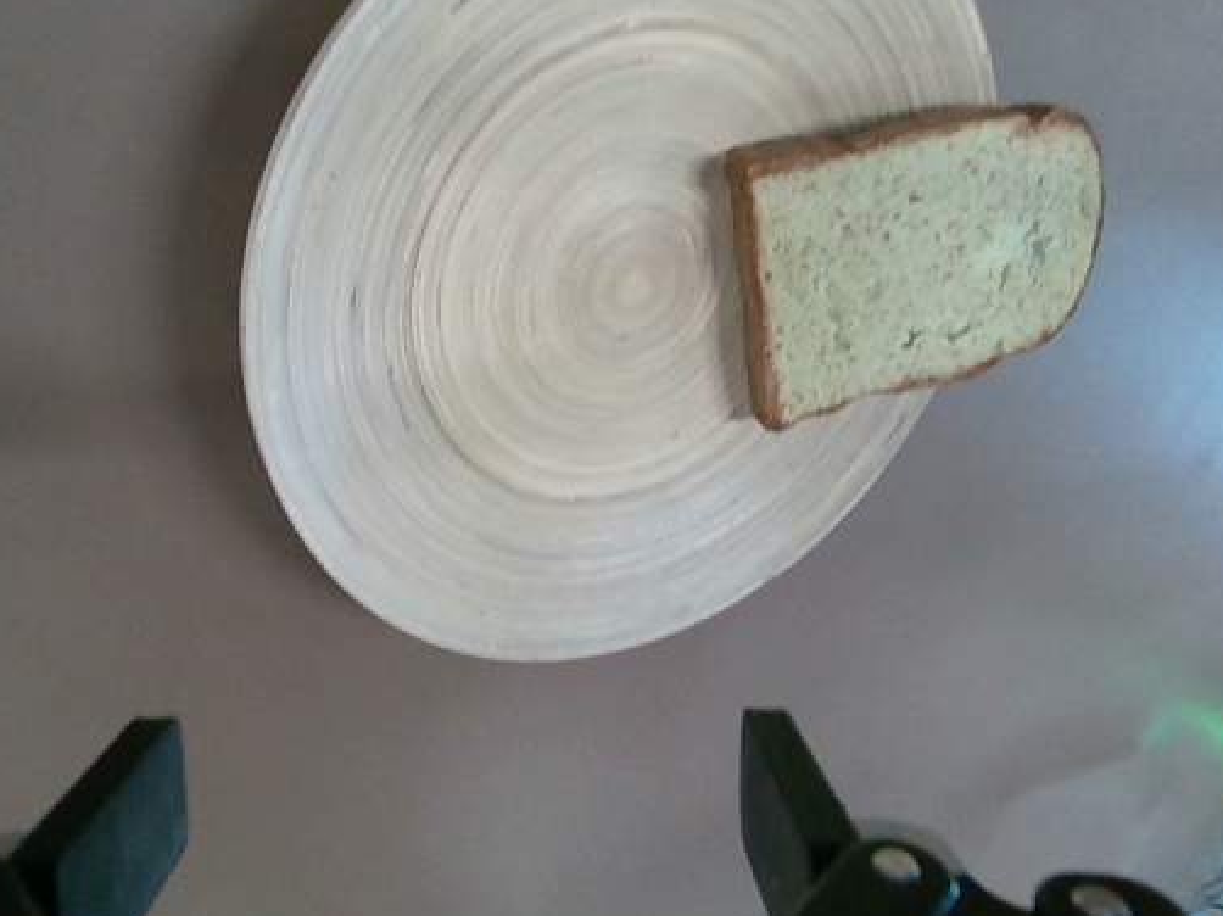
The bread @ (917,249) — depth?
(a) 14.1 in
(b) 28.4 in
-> a
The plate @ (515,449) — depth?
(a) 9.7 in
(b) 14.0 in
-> b
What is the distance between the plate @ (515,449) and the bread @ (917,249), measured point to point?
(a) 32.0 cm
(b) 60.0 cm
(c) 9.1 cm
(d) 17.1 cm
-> d
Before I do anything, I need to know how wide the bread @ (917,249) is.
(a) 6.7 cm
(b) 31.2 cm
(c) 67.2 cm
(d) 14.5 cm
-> d
